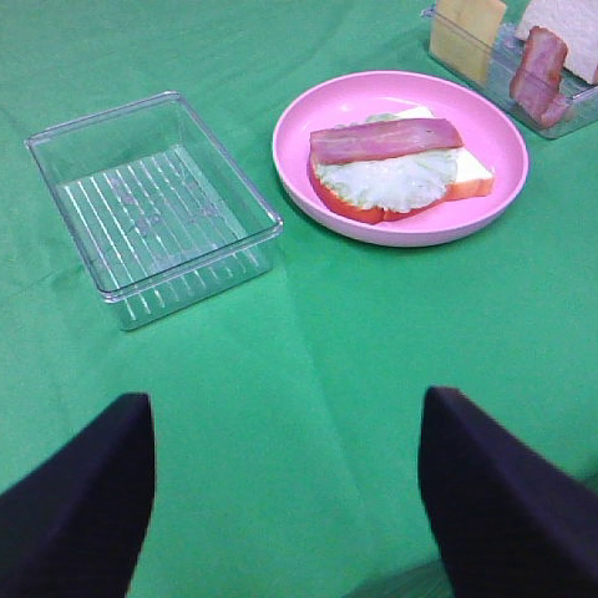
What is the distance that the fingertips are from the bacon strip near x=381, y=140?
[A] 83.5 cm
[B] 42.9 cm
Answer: B
